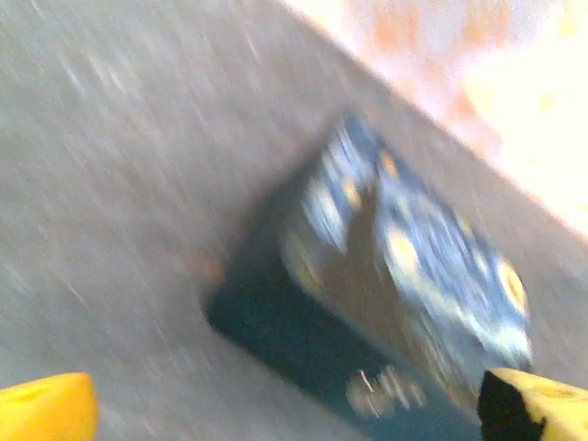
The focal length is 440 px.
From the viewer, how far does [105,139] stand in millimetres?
235

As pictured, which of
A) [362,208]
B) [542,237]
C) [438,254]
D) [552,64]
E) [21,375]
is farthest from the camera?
[542,237]

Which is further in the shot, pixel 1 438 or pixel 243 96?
pixel 243 96

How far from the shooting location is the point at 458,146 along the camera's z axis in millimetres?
542

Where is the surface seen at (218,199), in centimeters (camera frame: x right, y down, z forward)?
(-4.6, -1.2, 26.6)

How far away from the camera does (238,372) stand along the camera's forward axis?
0.22 meters

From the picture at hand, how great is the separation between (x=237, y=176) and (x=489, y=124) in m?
0.42

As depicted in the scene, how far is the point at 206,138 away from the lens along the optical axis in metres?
0.28

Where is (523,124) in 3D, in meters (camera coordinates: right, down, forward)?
(0.293, -0.122, 0.571)

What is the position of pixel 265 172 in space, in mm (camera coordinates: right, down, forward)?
(-20, -33, 303)

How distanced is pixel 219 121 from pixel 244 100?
0.04 metres

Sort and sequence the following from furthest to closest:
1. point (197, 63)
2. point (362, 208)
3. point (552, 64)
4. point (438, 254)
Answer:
1. point (552, 64)
2. point (197, 63)
3. point (438, 254)
4. point (362, 208)

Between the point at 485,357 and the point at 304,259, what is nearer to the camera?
the point at 304,259

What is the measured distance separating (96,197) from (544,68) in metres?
0.51

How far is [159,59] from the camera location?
0.29 meters

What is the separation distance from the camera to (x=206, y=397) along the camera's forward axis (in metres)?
0.20

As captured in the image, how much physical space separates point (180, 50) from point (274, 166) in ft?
0.34

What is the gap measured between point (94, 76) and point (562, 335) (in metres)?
0.52

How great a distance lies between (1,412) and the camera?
0.07 m

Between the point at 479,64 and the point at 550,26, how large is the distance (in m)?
0.07

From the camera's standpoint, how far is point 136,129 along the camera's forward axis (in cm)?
25.2

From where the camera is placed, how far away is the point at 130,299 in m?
0.20

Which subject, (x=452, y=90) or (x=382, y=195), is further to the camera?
(x=452, y=90)
